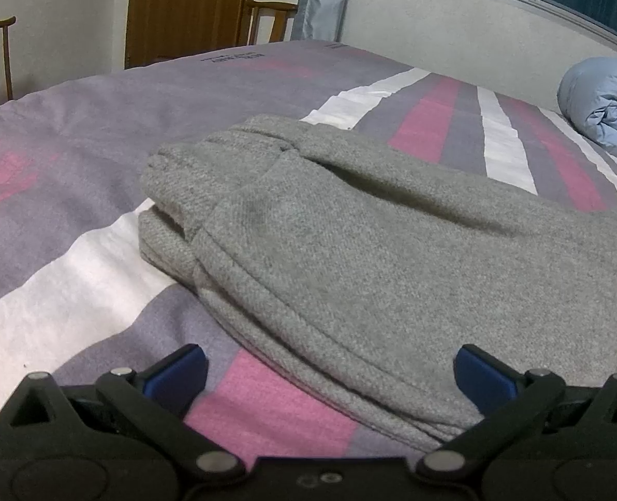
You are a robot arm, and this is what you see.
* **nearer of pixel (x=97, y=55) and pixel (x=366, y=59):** Pixel (x=366, y=59)
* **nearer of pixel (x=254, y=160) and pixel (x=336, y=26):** Pixel (x=254, y=160)
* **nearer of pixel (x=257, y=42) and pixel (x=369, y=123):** Pixel (x=369, y=123)
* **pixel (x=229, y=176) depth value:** 0.17 m
